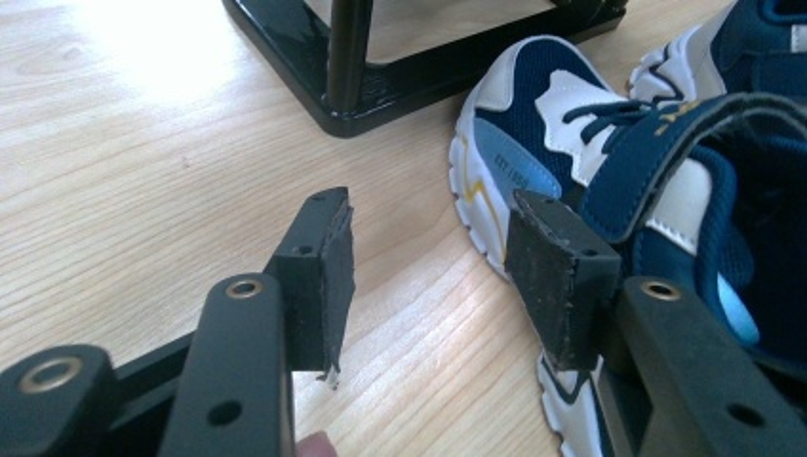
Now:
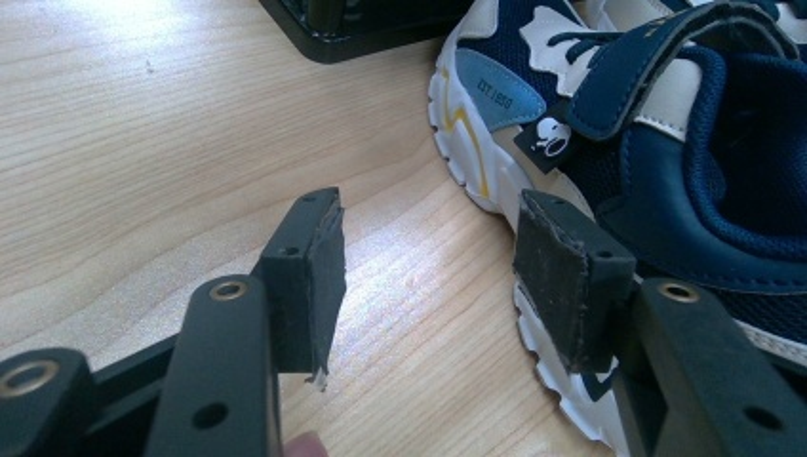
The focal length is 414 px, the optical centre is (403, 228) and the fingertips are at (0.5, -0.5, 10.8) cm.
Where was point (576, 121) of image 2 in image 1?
[589, 219]
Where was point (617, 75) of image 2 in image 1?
[629, 174]
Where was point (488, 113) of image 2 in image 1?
[505, 189]
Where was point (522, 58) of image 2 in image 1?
[537, 135]
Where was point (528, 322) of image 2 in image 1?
[551, 400]
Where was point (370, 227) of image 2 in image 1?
[391, 311]
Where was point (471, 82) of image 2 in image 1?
[488, 155]
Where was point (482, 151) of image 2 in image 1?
[501, 226]
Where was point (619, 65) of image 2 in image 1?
[630, 163]
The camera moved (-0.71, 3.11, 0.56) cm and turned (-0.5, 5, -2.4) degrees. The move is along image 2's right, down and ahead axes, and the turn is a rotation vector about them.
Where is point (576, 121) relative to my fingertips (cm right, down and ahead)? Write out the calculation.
Same point in image 1: (589, 219)
Lens distortion: small
Without the rotation = (589, 219) rotated by (0.5, -5, 2.4) degrees = (547, 223)
Parallax in y = 223 - 121 = 102 px
Pixels from centre = 223 - 228 = -5 px
Depth = (focal length * move down - pixels from centre * move ahead) / parallax = (414 * 3.11 - (-5) * 0.56) / 102 = (1287.54 - (-2.8)) / 102 = 1290.34 / 102 = 12.7 cm
Right of the camera = (x - centre x) * depth / focal length = (576 - 403) * 12.7 / 414 = 5.3 cm
Down from the camera = (y - centre y) * depth / focal length = (121 - 228) * 12.7 / 414 = -3.3 cm
Offset = (right, down, depth) - fingertips = (5.3, -3.3, 12.7) - (0.5, -0.5, 10.8) = (4.8, -2.8, 1.9) cm
Between the fingers? no
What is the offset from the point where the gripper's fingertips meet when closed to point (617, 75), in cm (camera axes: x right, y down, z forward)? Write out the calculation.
Same point in image 1: (629, 174)
Lens distortion: small
Without the rotation = (629, 174) rotated by (0.5, -5, 2.4) degrees = (586, 181)
Parallax in y = 181 - 75 = 106 px
Pixels from centre = 181 - 228 = -47 px
Depth = (focal length * move down - pixels from centre * move ahead) / parallax = (414 * 3.11 - (-47) * 0.56) / 106 = (1287.54 - (-26.32)) / 106 = 1313.86 / 106 = 12.4 cm
Right of the camera = (x - centre x) * depth / focal length = (617 - 403) * 12.4 / 414 = 6.4 cm
Down from the camera = (y - centre y) * depth / focal length = (75 - 228) * 12.4 / 414 = -4.6 cm
Offset = (right, down, depth) - fingertips = (6.4, -4.6, 12.4) - (0.5, -0.5, 10.8) = (5.9, -4.1, 1.6) cm
Between the fingers? no
